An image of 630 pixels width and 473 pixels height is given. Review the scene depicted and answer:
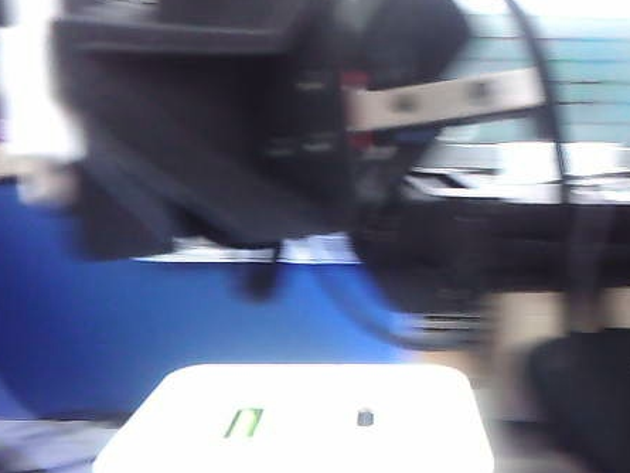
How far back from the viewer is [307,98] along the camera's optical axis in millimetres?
166

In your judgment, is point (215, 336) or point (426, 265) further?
point (215, 336)

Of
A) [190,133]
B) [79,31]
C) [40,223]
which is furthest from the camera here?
[40,223]

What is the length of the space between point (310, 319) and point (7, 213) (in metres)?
0.369

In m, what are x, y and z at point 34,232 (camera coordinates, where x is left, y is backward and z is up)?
(0.323, -0.787, 0.003)

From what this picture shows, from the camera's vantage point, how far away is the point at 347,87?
16.6 centimetres

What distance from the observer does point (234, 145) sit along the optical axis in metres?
0.154

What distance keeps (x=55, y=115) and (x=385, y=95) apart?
3.71 inches

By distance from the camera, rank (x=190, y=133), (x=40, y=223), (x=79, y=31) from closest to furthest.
(x=79, y=31)
(x=190, y=133)
(x=40, y=223)

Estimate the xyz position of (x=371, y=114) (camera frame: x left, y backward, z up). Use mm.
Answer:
(-16, -177, 33)

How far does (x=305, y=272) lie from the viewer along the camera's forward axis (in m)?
0.775

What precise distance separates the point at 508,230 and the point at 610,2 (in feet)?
5.038

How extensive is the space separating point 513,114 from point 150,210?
99mm

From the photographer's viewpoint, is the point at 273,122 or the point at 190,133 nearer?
the point at 190,133

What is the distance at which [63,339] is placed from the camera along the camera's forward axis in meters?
0.840

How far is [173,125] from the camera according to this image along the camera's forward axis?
0.125m

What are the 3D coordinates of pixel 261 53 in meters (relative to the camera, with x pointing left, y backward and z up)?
(0.013, -0.164, 0.045)

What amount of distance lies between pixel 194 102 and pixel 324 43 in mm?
44

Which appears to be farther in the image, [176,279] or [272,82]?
[176,279]

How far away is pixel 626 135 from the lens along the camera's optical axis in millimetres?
1674

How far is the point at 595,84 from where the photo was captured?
164.1 centimetres

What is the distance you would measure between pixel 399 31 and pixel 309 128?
0.108m

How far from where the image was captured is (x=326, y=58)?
6.51 inches
